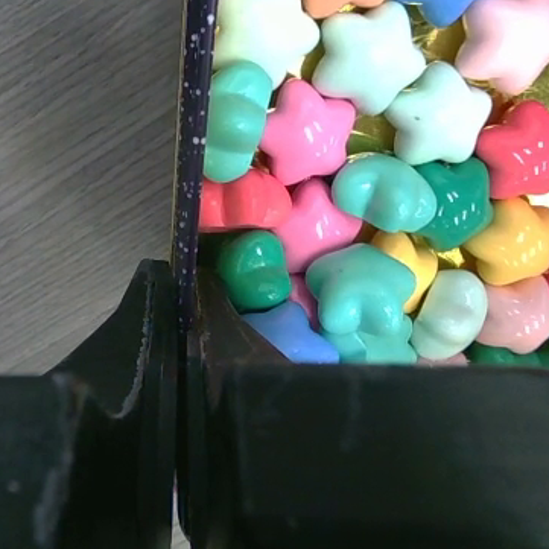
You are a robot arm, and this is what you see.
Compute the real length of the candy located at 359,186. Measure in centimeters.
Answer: I'd say 2.6 cm.
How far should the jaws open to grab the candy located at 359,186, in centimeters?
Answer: Somewhere near 1.8 cm.
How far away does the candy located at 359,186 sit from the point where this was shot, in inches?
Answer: Approximately 5.9 in.
